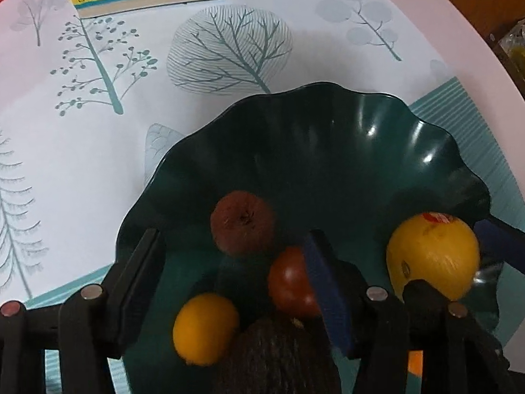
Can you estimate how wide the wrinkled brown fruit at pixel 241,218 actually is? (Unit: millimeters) 31 mm
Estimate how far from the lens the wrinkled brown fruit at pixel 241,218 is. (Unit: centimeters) It's 13.5 cm away.
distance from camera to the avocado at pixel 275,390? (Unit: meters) I'd estimate 0.087 m.
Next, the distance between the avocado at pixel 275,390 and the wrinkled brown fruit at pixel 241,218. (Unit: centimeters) It's about 7.9 cm.
